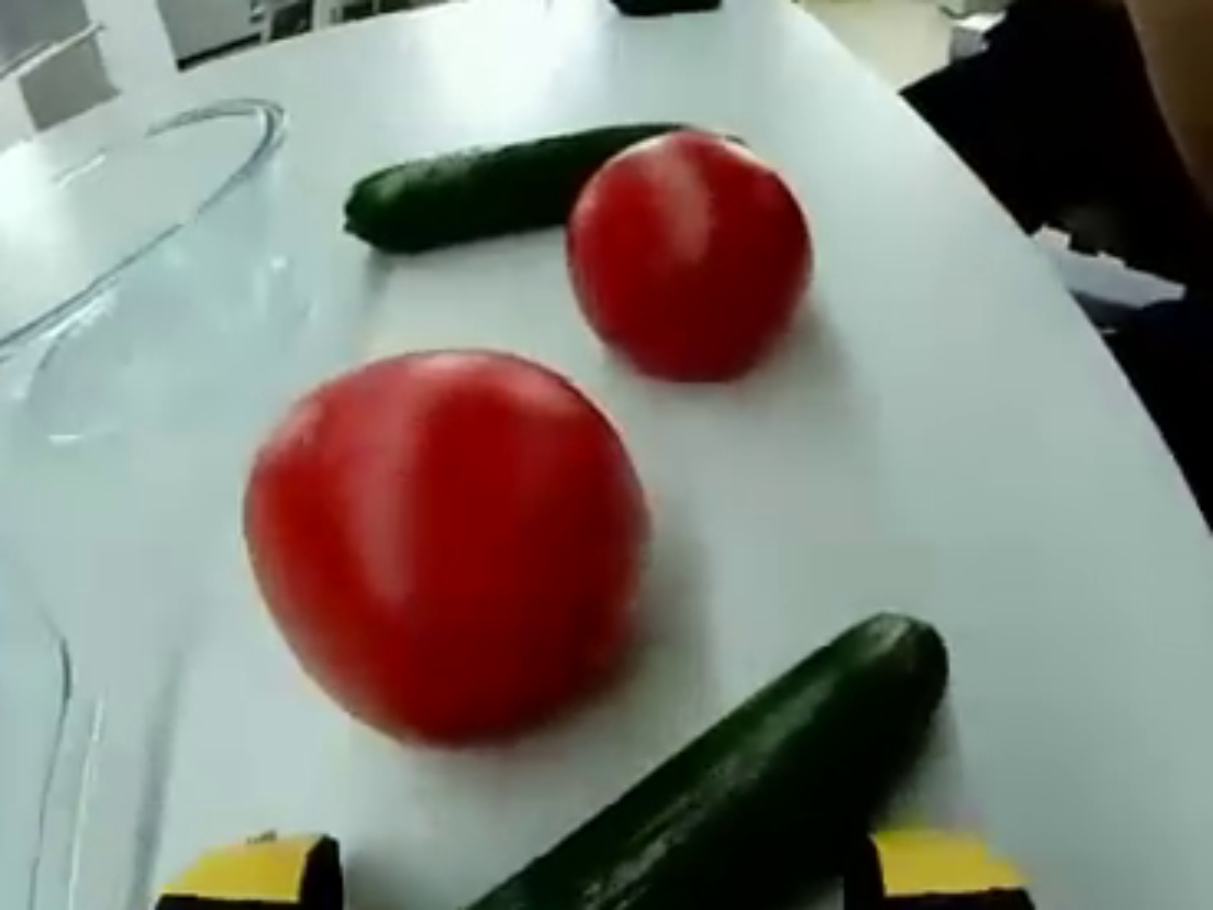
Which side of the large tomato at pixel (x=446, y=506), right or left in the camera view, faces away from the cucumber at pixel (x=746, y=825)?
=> Left
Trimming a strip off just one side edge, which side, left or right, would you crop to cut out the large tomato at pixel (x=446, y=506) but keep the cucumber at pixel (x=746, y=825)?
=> Left
